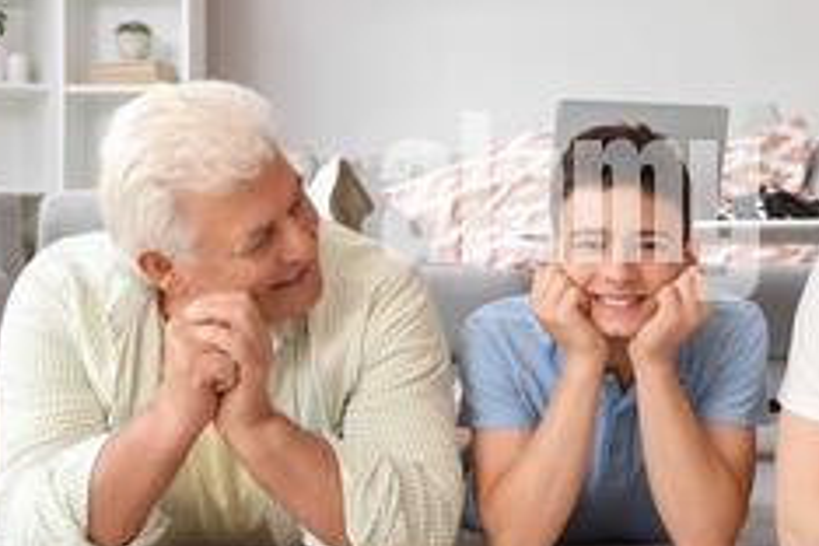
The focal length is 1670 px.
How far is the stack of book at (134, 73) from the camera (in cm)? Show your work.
Opposite edges: (90, 73), (177, 73)
Physical size: about 30.3 cm
Size in the image = 177 - 90 = 87 px
Distance from the camera = focal length * physical size / size in the image = 1670 * 30.3 / 87 = 581.6 cm
